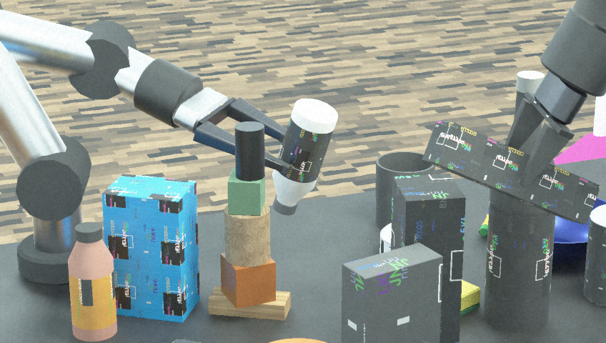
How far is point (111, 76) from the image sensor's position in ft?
5.78

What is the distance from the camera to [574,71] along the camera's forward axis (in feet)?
4.46

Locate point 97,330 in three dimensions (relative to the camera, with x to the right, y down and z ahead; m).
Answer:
(-0.235, 0.182, 1.591)

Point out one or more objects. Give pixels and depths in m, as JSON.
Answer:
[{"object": "box", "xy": [153, 246], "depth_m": 1.608}]

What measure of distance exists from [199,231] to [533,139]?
0.53m

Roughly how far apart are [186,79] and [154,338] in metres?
0.34

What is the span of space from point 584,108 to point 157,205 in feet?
10.23

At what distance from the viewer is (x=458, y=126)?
54.43 inches

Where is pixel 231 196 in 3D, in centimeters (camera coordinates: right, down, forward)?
(-8.2, 2.9, 159.0)

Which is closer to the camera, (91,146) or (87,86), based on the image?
(87,86)

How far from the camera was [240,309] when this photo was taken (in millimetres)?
1646

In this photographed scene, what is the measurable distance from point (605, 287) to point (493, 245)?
16.4 centimetres

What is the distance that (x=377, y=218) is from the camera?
1.89 metres

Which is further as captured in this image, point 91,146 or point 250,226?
point 91,146

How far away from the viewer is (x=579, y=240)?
1839 mm

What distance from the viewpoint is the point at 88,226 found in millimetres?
1571

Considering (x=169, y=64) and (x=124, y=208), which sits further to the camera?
(x=169, y=64)

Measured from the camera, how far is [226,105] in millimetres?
1767
